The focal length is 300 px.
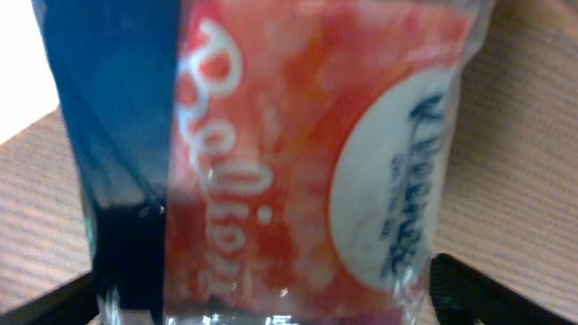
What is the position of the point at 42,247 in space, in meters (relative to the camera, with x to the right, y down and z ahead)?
(-0.098, 0.034, 0.116)

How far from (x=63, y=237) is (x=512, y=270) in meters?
0.188

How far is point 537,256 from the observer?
4.95 inches

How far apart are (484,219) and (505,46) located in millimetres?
66

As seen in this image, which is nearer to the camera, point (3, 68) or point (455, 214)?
point (3, 68)

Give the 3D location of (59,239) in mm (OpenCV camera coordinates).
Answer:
(-90, 30, 115)

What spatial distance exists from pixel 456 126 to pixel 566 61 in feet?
0.140

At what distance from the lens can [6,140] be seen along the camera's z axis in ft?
0.338

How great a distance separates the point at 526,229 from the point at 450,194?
4.0 centimetres

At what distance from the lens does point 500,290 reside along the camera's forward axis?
66mm

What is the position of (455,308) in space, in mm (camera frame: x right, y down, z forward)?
(46, 40, 79)

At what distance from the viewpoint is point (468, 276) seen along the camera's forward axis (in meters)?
0.074

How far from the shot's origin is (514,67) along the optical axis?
4.03 inches

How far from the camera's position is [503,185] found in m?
0.115

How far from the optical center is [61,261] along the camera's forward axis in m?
0.118

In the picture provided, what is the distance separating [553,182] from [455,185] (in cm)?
4.1

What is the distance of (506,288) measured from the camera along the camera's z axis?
68mm

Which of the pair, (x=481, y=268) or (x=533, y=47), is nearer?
(x=533, y=47)

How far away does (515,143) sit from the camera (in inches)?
4.35

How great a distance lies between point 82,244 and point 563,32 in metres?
0.193

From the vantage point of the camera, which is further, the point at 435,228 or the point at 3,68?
the point at 435,228
